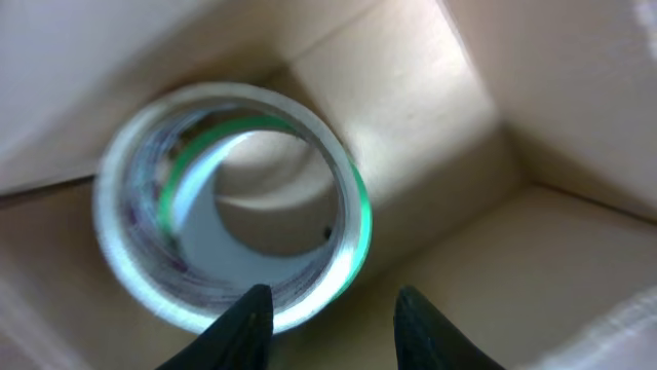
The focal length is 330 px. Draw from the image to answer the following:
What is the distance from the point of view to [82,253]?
118mm

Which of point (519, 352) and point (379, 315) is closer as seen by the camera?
point (519, 352)

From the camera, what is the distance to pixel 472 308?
0.445 feet

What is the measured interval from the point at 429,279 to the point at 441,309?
24 millimetres

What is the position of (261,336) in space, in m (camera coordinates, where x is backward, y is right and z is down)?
(-0.084, -0.017, 0.038)

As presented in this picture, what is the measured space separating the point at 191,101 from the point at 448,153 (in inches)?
5.31

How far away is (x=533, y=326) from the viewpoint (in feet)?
0.373

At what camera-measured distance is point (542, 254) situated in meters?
0.137

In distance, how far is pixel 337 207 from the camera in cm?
18.6

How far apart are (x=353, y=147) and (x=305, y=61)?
5.1cm

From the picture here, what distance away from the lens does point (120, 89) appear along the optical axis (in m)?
0.090

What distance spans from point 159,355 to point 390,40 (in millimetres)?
173

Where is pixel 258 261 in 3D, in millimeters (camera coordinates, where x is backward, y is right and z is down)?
(-188, -41, 43)

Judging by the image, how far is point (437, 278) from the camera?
0.541ft

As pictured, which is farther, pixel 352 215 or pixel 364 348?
pixel 364 348

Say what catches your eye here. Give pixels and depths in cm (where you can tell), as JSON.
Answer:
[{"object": "container", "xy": [575, 247], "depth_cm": 13.0}, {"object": "tape roll", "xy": [353, 231]}]

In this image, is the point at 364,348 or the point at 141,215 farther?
the point at 364,348

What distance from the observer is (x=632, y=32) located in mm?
89
